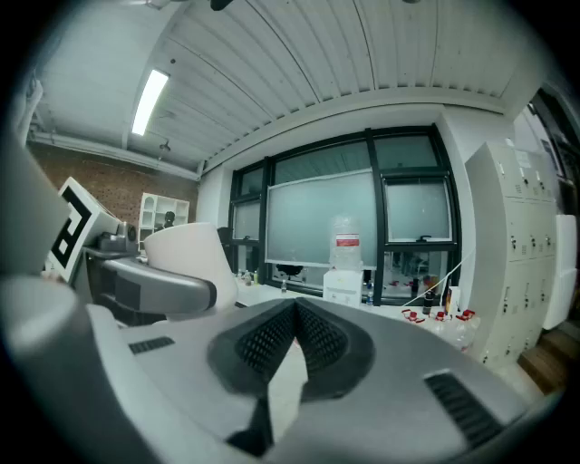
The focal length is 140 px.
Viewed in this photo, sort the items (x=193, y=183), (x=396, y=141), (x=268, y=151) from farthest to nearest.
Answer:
(x=193, y=183), (x=268, y=151), (x=396, y=141)

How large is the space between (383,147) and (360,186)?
658 millimetres

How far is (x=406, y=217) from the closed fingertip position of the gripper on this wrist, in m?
1.716

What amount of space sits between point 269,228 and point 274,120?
168.5cm

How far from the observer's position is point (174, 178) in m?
2.415

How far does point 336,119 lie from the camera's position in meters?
1.360

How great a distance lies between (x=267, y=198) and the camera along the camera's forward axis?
2.175 metres

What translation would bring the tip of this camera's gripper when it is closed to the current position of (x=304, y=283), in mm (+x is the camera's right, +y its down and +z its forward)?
(173, 683, 1774)

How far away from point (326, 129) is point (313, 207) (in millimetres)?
1072

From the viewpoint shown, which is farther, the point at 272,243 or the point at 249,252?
the point at 249,252

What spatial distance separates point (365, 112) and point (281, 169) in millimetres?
1498

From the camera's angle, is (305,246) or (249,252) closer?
(305,246)

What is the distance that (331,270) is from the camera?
113.9 centimetres

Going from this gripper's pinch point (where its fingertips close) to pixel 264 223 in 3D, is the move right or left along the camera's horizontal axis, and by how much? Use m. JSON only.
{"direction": "left", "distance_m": 0.451}

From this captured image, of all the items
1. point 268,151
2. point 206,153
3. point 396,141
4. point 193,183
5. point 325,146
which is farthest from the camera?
point 193,183

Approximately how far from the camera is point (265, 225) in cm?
213.5

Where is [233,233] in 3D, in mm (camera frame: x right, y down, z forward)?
(-1176, 35, 2568)

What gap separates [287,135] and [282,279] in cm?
213.2

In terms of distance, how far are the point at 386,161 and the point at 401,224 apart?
80.5 cm

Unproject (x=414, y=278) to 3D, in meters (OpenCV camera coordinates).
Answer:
(1.419, 0.552, 1.251)

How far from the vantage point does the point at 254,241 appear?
2.236 meters

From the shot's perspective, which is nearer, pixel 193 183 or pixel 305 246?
pixel 305 246

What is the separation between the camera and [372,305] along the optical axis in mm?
1291

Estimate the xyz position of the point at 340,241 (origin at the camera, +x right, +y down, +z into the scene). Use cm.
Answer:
(36.8, 7.8, 104.1)

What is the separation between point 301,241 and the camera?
6.160 ft

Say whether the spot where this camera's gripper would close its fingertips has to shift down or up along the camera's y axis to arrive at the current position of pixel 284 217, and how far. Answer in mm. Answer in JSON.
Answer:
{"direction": "up", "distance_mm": 270}

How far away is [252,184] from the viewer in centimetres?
252.6
